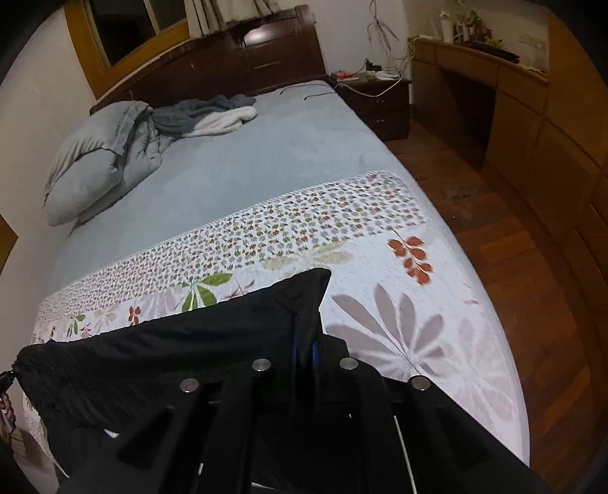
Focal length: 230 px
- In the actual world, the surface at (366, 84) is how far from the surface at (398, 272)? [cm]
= 135.3
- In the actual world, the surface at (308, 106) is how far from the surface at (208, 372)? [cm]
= 105.6
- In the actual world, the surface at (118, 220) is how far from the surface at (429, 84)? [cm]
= 204.7
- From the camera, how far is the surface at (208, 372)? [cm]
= 17.5
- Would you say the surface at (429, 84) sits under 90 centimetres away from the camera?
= No
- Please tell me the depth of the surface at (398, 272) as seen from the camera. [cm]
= 34.3
